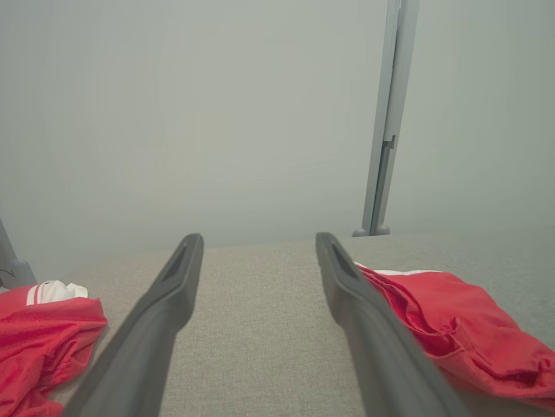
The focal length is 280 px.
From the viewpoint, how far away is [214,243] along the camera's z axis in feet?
2.600

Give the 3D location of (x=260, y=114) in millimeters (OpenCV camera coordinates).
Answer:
(-41, -227, 697)

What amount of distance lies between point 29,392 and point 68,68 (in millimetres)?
635

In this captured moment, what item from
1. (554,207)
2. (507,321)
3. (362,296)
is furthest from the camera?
(554,207)

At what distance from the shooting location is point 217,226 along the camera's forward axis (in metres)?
0.783

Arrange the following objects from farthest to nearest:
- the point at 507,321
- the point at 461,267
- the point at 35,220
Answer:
the point at 35,220, the point at 461,267, the point at 507,321

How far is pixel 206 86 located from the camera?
2.139 feet

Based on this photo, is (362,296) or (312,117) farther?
(312,117)

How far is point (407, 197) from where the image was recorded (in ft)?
2.806

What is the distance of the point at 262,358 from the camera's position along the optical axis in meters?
0.279

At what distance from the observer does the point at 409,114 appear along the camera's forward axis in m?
0.763

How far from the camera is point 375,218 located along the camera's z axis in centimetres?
87.6

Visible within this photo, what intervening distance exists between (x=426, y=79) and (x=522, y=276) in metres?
0.537

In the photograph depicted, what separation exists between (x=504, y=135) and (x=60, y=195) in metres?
1.203

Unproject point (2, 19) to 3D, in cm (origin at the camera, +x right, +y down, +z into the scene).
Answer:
(-55.5, -38.3, 52.9)

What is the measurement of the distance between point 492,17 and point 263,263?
0.806 m

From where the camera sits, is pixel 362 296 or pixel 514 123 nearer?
pixel 362 296

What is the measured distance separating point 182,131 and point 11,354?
54.8 cm

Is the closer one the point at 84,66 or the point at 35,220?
the point at 84,66

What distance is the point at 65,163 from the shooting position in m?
0.654

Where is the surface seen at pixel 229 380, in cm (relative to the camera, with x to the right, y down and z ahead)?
(-4.6, 16.3, 25.9)

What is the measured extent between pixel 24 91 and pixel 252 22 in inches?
20.48

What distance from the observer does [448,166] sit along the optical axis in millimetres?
830
